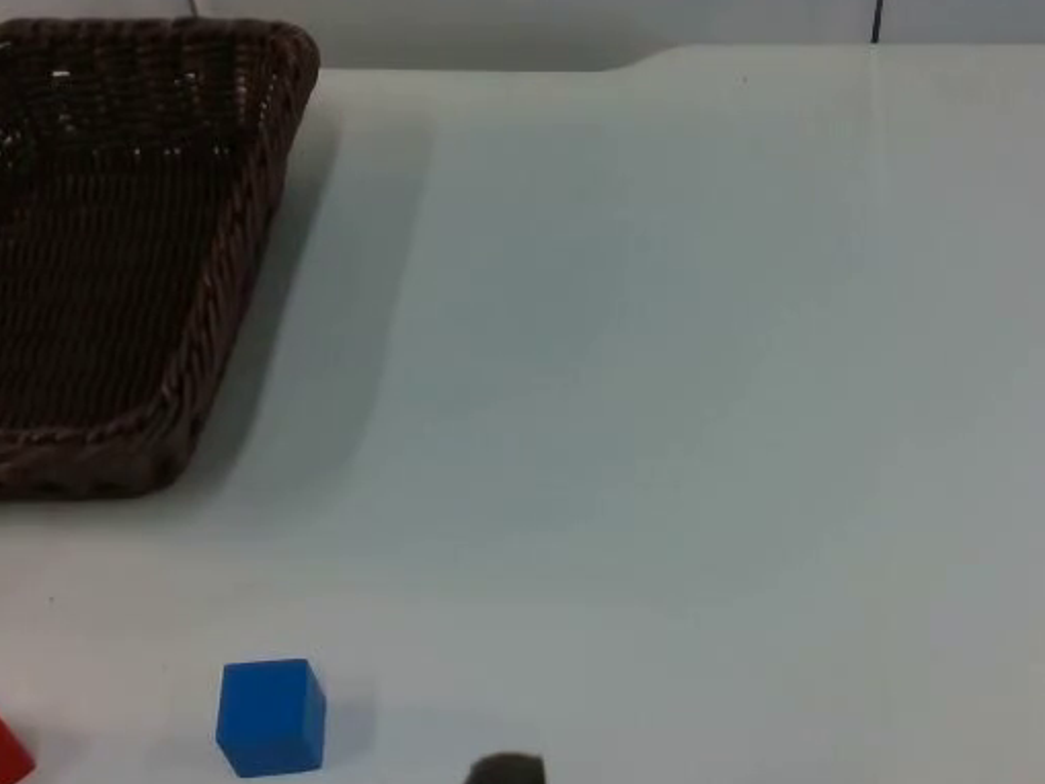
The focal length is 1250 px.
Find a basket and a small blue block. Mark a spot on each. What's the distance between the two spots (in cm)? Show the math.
Basket: at (115, 148), depth ≈ 66.4 cm
Small blue block: at (269, 700), depth ≈ 42.1 cm
Difference across the image ≈ 29.1 cm
Depth difference = 66.4 − 42.1 = 24.3 cm
Total distance = √(difference across the image² + depth difference²) = √(29.1² + 24.3²) = 37.9 cm
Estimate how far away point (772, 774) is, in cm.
42.6
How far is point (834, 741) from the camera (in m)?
0.433
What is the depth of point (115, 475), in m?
0.494
